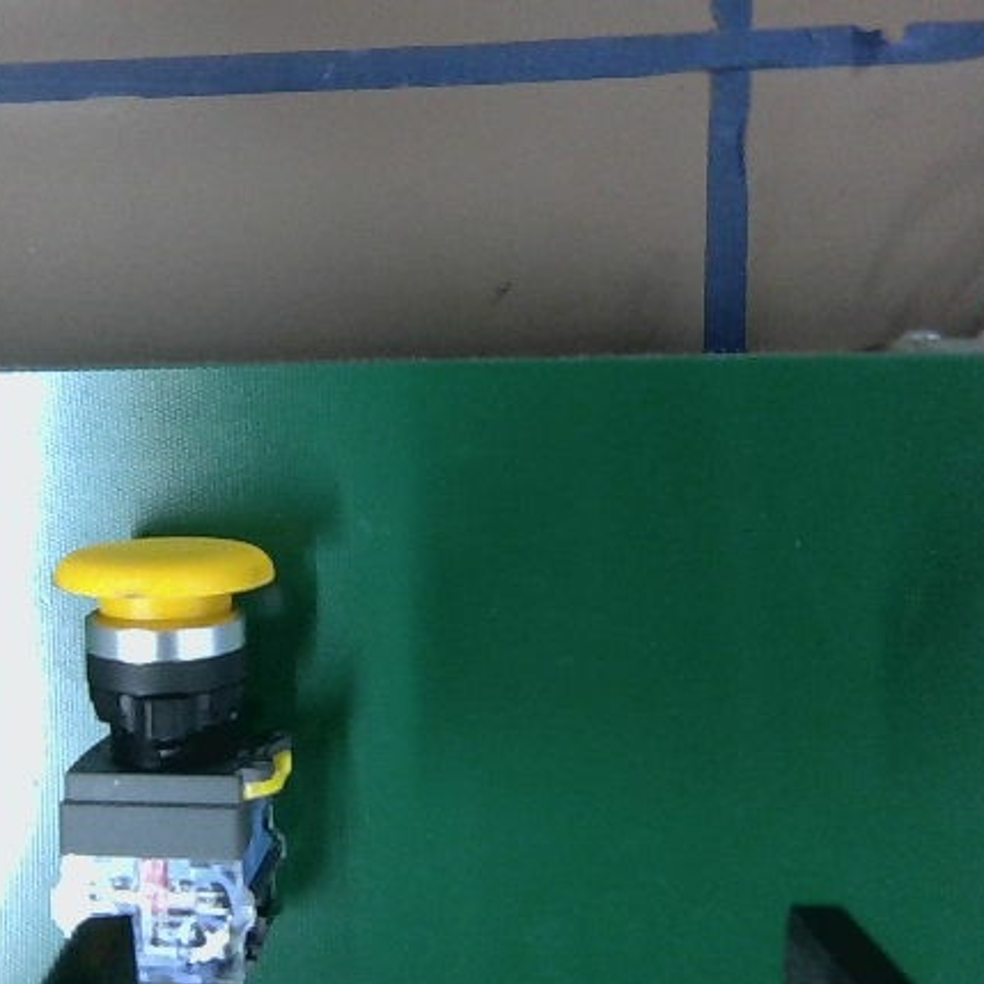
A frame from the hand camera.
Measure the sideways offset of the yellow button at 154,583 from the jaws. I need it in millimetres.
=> 50 mm left
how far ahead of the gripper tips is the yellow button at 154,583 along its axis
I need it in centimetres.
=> Approximately 3.1 cm
